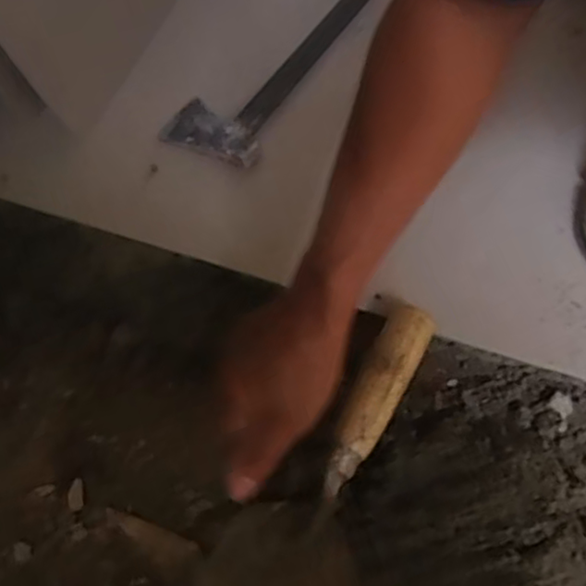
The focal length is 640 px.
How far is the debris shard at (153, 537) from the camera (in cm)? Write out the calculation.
Opposite edges: (105, 511), (201, 555)
True size ≈ 7.3 cm
Apparent size = sqrt((201 - 105)^2 + (555 - 511)^2) = 106 px
Distance from the camera = focal length * true size / apparent size = 640 * 7.3 / 106 = 44.1 cm
